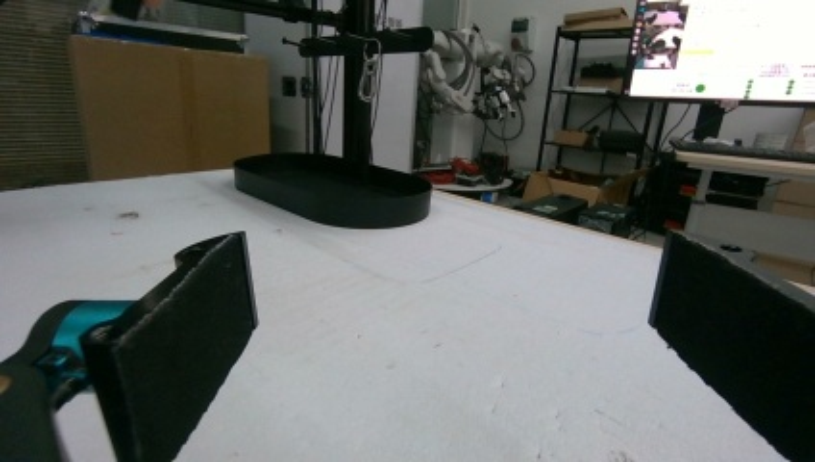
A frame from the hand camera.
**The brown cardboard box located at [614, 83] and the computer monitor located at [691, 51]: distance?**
147 cm

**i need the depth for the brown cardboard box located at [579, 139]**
297 cm

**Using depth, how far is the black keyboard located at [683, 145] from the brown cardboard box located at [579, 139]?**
171 cm

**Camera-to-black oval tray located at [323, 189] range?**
55 cm

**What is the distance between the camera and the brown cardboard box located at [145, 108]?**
174 cm

